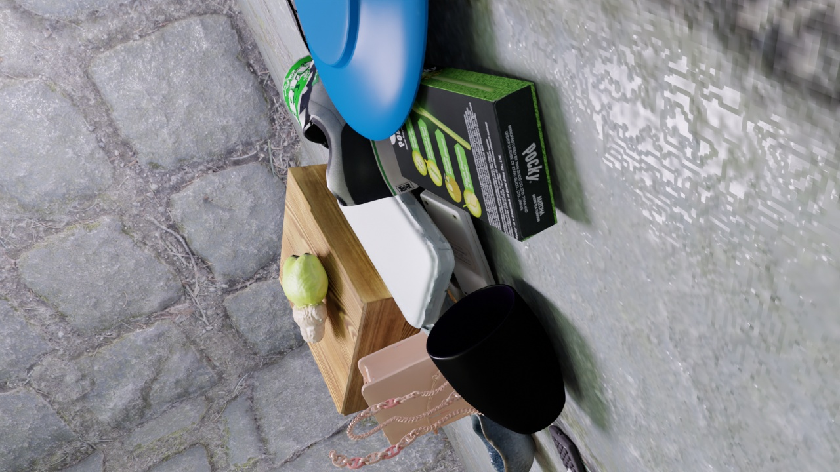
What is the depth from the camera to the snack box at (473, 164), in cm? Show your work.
Edges: (516, 78), (516, 239)
Actual size parallel to the image plane ≈ 9.8 cm
Apparent size = 239 − 78 = 161 px
Focal length ≈ 600 px
Depth = focal length × actual size / apparent size = 600 × 9.8 / 161 = 36.5 cm
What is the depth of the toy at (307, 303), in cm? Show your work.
Edges: (291, 255), (321, 339)
Actual size parallel to the image plane ≈ 11.4 cm
Apparent size = √((321 − 291)² + (339 − 255)²) = 89 px
Depth = focal length × actual size / apparent size = 600 × 11.4 / 89 = 76.9 cm
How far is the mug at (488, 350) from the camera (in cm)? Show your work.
Edges: (456, 302), (549, 426)
Actual size parallel to the image plane ≈ 12.5 cm
Apparent size = √((549 − 456)² + (426 − 302)²) = 155 px
Depth = focal length × actual size / apparent size = 600 × 12.5 / 155 = 48.4 cm
